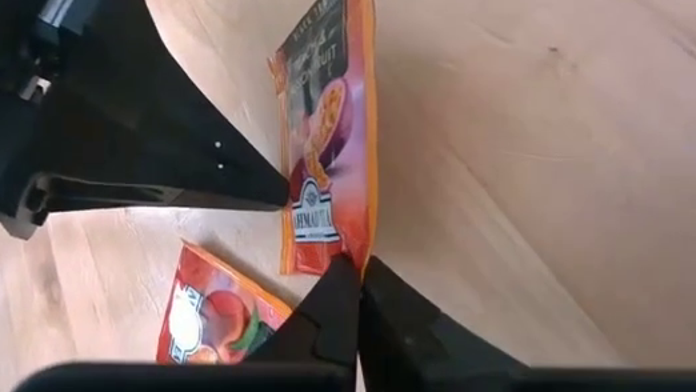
Which of pixel x=224, y=195 and pixel x=523, y=35 is the camera farther from?

pixel x=224, y=195

What's the camera's distance to the packet seen at x=326, y=130? In centimetres, please.

11.5

Please identify which of pixel x=620, y=215 and pixel x=130, y=246 is nearest the camera.

pixel x=620, y=215

